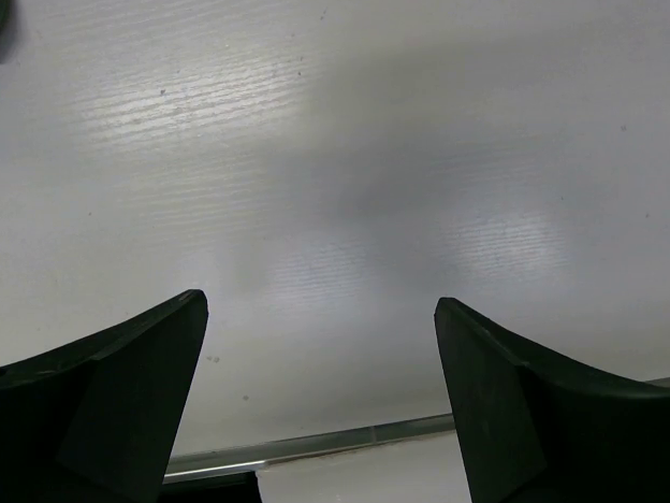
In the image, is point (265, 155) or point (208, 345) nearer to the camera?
point (265, 155)

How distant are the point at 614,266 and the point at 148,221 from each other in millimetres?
313

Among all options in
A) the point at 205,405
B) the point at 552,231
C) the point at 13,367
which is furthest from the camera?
the point at 205,405

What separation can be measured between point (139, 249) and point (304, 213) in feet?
0.365

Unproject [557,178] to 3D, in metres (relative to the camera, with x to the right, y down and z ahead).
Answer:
(0.141, -0.046, 0.266)

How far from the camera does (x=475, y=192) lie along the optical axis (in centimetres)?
26.8

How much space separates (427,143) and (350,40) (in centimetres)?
7.4

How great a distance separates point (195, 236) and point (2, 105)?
13.0cm

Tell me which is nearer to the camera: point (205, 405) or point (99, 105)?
point (99, 105)

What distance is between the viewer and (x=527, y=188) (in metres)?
0.267

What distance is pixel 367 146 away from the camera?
256 millimetres

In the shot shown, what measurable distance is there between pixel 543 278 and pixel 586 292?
0.114ft

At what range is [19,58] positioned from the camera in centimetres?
23.5

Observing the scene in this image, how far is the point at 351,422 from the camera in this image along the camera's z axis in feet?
1.072

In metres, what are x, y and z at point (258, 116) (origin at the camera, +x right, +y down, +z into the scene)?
(-0.045, -0.079, 0.249)

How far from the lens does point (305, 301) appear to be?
0.291 meters

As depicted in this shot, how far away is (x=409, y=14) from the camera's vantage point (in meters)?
0.233

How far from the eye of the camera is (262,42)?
0.236 meters

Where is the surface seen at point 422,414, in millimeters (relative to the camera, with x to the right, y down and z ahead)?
(68, 127, 325)

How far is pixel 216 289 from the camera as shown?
286mm

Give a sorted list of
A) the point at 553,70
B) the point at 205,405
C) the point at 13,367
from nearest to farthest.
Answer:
the point at 13,367 → the point at 553,70 → the point at 205,405

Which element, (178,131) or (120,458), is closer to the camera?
(120,458)

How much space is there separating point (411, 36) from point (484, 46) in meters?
0.042
